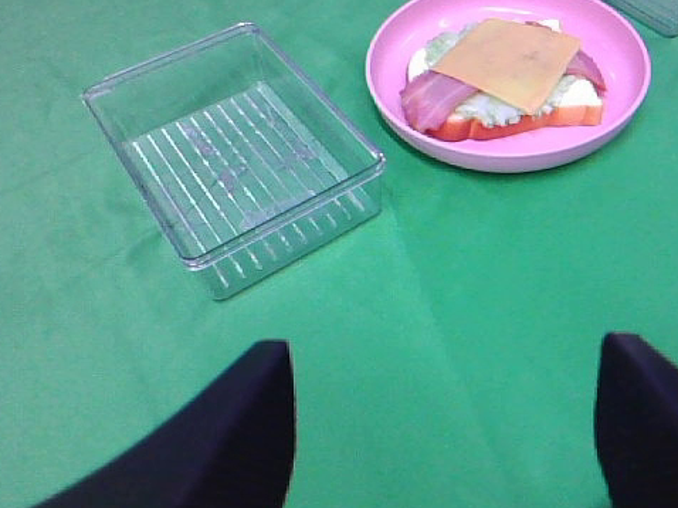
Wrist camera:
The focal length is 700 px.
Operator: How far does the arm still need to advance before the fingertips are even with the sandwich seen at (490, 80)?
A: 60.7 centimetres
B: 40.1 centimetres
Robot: B
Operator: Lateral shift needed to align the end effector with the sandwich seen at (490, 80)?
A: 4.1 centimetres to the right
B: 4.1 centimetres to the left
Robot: A
